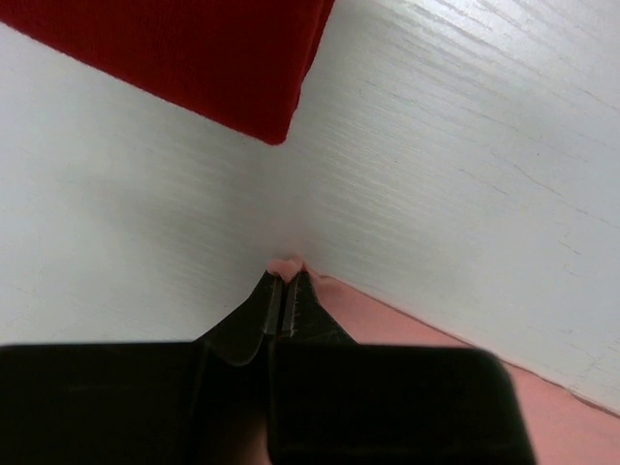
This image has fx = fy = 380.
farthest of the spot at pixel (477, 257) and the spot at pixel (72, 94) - the spot at pixel (477, 257)
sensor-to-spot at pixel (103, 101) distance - 12 cm
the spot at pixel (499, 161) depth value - 12 cm
